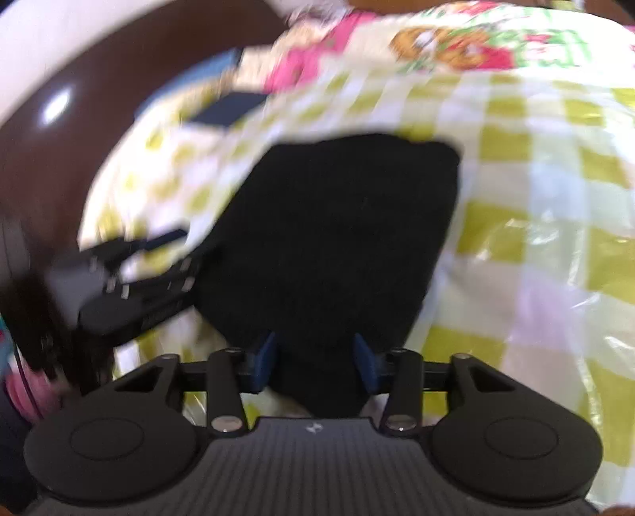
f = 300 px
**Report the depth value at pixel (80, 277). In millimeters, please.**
175

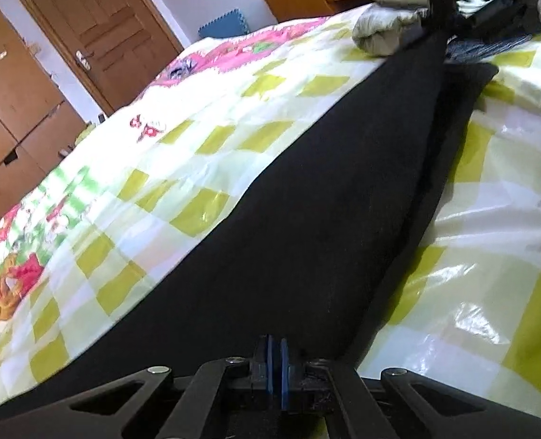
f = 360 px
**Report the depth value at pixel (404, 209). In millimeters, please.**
189

